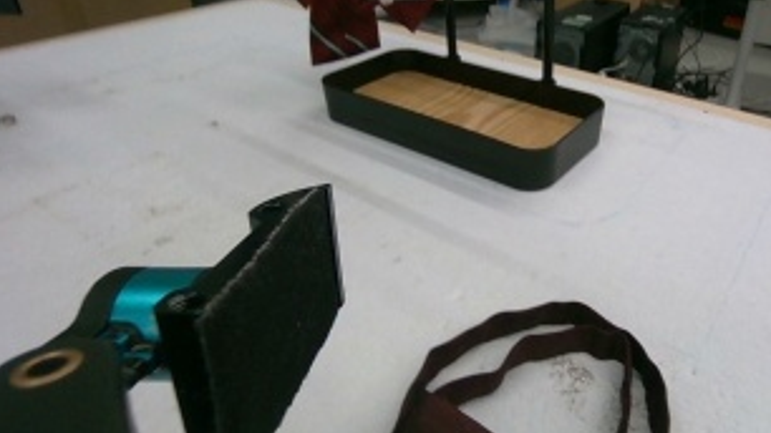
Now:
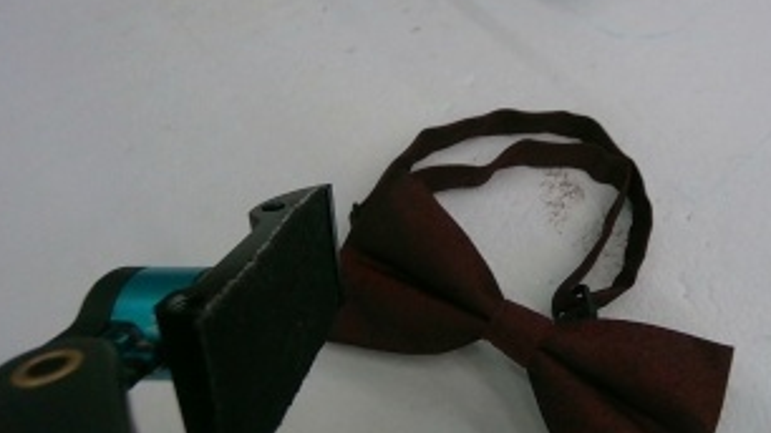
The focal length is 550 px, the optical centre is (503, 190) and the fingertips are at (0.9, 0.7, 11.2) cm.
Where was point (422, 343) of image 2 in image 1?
out of view
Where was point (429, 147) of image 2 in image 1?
[438, 365]
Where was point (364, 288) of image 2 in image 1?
out of view
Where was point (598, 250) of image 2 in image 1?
[624, 426]
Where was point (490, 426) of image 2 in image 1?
out of view
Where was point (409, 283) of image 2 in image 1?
out of view
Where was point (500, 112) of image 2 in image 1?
[495, 316]
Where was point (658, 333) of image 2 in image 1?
out of view
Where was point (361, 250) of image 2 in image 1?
out of view
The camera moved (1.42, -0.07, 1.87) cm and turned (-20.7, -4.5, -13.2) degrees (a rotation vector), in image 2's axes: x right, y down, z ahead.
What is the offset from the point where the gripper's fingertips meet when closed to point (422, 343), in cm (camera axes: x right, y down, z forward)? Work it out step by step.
Same point in image 1: out of view, so can't triangulate
Depth by eye ~ 16.5 cm
Right of the camera = (x - centre x) * depth / focal length = (422 - 503) * 16.5 / 550 = -2.4 cm
Down from the camera = (y - centre y) * depth / focal length = (343 - 190) * 16.5 / 550 = 4.6 cm
From the fingertips = (right, down, depth) - fingertips = (-2.4, 4.6, 16.5) - (0.9, 0.7, 11.2) = (-3.3, 3.9, 5.3) cm
Between the fingers? no
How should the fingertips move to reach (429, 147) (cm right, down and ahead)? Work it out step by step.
Same point in image 1: (438, 365)
Lens distortion: small
Corrected for the turn = (438, 365) rotated by (20.7, 4.5, 13.2) degrees = (469, 148)
Shift in x = 469 - 429 = 40 px
Pixels from centre = 469 - 503 = -34 px
Depth = (focal length * move right - pixels from centre * move ahead) / shift = (550 * 1.42 - (-34) * 1.87) / 40 = (781 - (-63.58)) / 40 = 844.58 / 40 = 21.1 cm
Right of the camera = (x - centre x) * depth / focal length = (429 - 503) * 21.1 / 550 = -2.8 cm
Down from the camera = (y - centre y) * depth / focal length = (147 - 190) * 21.1 / 550 = -1.6 cm
From the fingertips = (right, down, depth) - fingertips = (-2.8, -1.6, 21.1) - (0.9, 0.7, 11.2) = (-3.7, -2.3, 9.9) cm
Between the fingers? no
